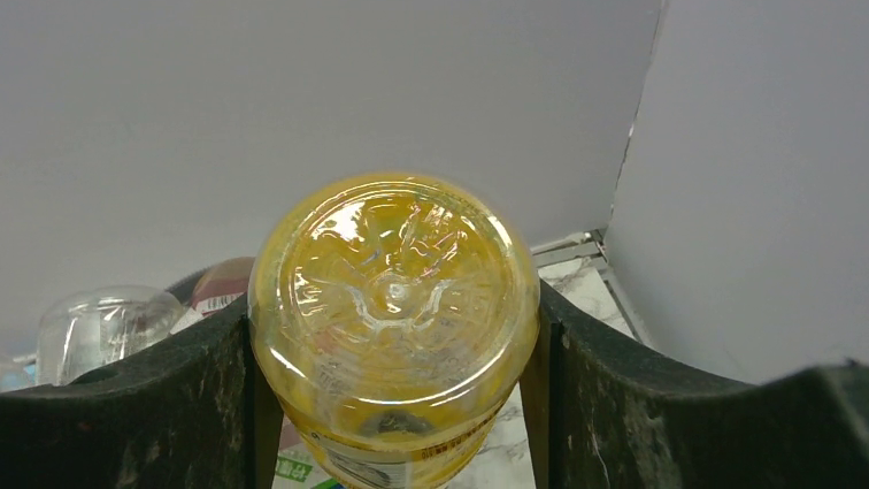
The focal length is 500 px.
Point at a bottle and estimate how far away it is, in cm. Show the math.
Position in the image: (393, 290)
Opposite edges: (259, 256), (507, 396)
Size in the image = √((507 − 259)² + (396 − 256)²) = 285 px
Real size ≈ 6.1 cm
Depth = focal length × real size ÷ size in the image = 500 × 6.1 ÷ 285 = 10.7 cm
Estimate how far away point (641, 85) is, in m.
0.58
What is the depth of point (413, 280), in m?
0.11
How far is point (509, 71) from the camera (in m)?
0.53
